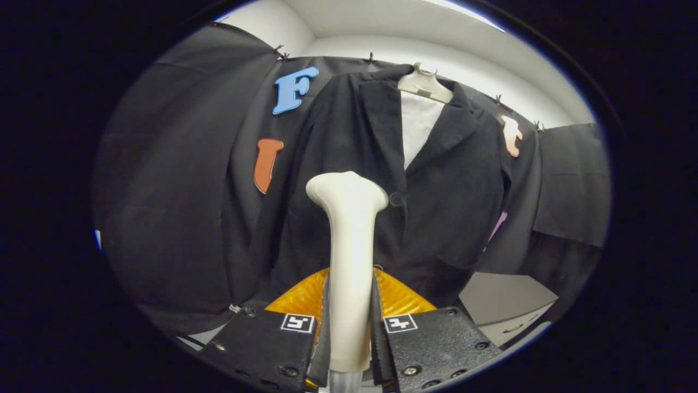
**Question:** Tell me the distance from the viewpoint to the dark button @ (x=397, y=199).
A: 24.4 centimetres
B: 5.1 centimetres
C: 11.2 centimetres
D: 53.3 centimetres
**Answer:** A: 24.4 centimetres

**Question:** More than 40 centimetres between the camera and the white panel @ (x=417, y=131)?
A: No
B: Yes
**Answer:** A: No

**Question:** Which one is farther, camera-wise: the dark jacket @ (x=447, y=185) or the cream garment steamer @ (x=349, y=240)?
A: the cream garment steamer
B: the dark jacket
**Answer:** B: the dark jacket

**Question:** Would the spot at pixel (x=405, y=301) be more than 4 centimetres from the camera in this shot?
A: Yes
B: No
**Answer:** A: Yes

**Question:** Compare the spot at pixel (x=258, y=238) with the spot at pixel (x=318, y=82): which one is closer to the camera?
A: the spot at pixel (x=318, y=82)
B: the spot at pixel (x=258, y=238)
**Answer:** B: the spot at pixel (x=258, y=238)

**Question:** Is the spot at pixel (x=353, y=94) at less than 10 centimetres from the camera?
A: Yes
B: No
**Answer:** B: No

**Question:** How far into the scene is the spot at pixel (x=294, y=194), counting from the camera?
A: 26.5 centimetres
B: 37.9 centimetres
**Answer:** A: 26.5 centimetres

